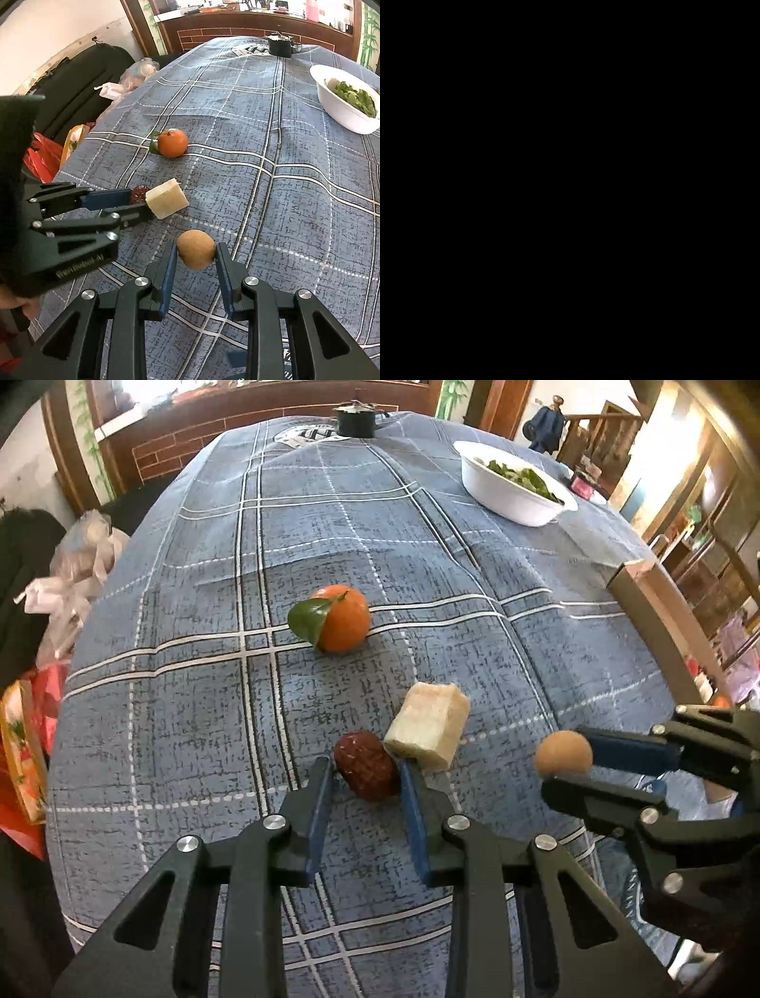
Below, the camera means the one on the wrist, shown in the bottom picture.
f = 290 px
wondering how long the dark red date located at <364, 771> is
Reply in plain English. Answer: Looks like 32 mm.
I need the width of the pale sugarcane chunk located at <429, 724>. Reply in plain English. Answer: About 28 mm across.
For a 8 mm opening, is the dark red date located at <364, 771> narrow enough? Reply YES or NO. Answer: NO
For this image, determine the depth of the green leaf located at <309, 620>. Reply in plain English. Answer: It's 126 mm away.
